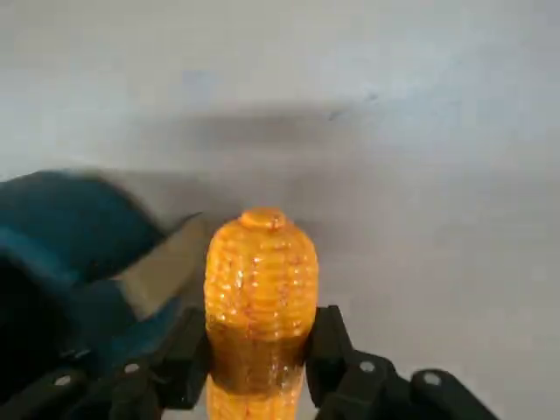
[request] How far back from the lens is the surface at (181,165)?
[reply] Approximately 31.1 centimetres
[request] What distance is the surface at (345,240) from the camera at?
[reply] Approximately 31.0 centimetres
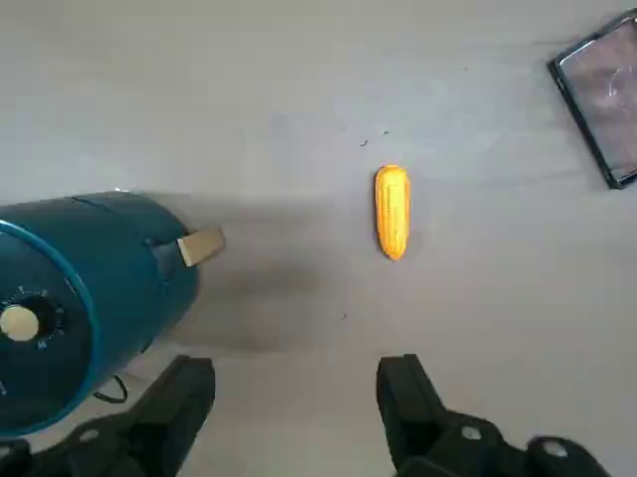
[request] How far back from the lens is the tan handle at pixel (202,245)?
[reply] Approximately 50.0 centimetres
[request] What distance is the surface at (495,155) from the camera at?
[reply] Approximately 55.8 centimetres
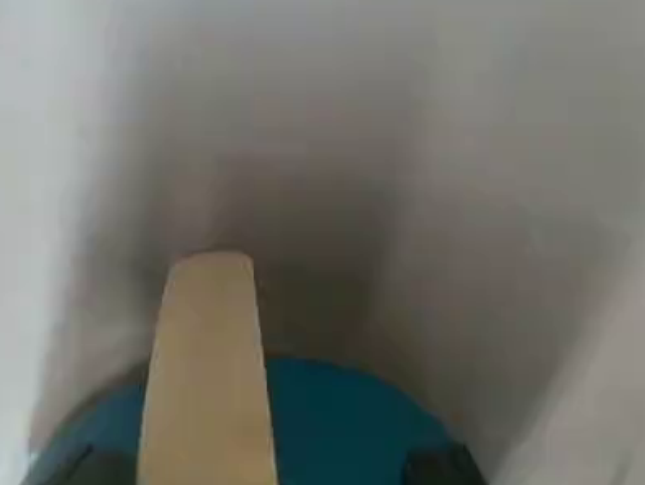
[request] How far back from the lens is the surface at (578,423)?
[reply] Approximately 33.0 centimetres
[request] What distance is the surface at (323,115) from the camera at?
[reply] Approximately 24.4 centimetres
